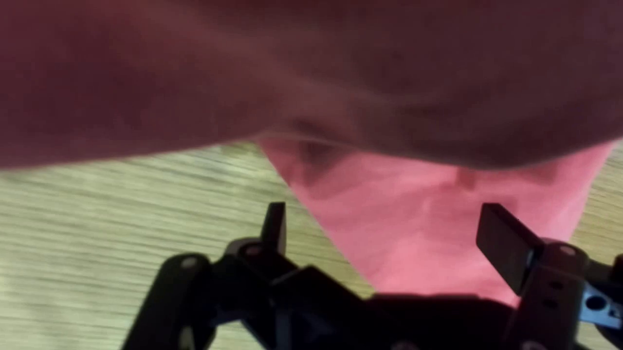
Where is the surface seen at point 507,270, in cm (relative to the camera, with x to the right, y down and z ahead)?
(7.4, 3.6, 13.6)

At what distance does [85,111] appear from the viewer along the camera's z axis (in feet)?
0.48

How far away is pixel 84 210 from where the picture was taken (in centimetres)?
18.2

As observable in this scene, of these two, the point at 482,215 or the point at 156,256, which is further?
the point at 156,256

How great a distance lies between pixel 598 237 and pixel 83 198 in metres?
0.32

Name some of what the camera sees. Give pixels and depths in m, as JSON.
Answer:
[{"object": "shirt", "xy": [423, 213], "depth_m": 0.195}]

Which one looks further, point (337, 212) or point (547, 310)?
point (337, 212)

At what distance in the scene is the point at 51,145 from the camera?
5.97 inches

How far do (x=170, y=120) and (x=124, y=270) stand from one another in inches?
4.30

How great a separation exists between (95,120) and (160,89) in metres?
0.03

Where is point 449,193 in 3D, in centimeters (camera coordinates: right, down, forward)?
(7.2, 0.9, 19.1)

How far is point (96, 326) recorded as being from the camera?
238 mm

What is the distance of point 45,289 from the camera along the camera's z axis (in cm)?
21.4

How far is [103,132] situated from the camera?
0.15 m

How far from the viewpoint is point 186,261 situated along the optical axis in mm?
106

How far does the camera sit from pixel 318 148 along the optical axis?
17.6 cm

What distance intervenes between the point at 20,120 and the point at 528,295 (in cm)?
18.7

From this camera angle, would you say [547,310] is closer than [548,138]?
Yes
